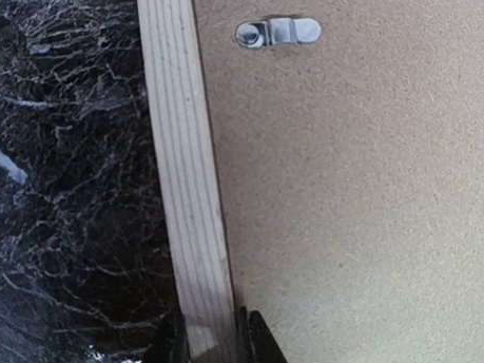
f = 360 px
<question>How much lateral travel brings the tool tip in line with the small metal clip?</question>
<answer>right by 0.017 m</answer>
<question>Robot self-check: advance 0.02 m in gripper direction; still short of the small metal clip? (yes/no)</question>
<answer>yes</answer>
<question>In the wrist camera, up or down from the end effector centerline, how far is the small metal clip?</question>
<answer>up by 0.073 m</answer>
